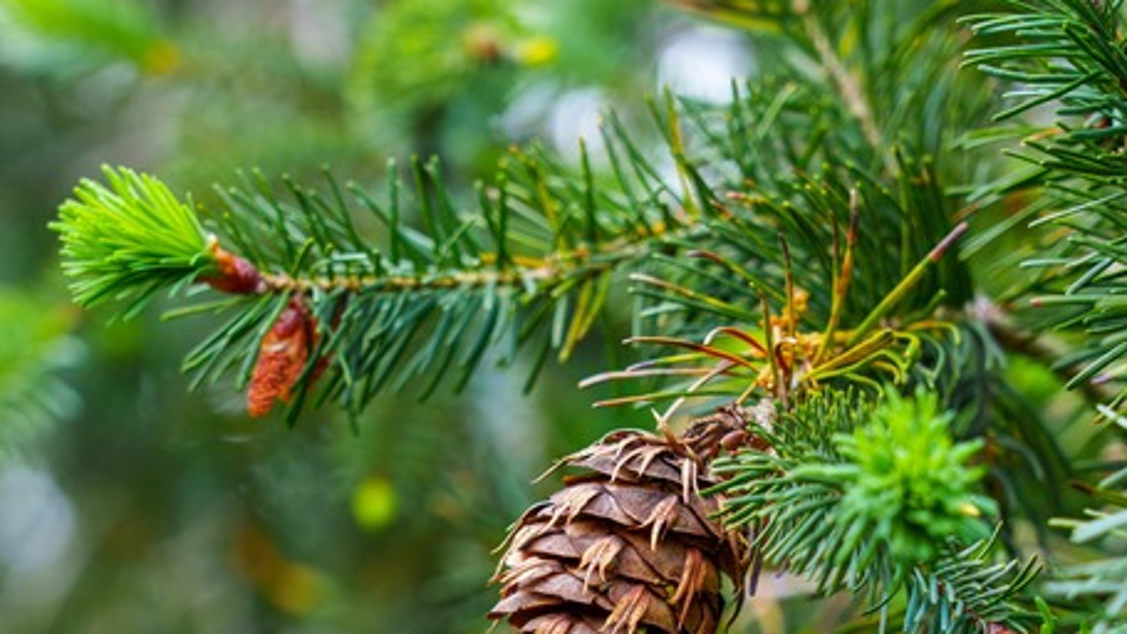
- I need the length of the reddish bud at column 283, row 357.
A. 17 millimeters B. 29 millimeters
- A
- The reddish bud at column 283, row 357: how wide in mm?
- 9 millimeters
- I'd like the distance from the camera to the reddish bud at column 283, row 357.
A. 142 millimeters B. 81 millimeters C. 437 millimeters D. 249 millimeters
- D
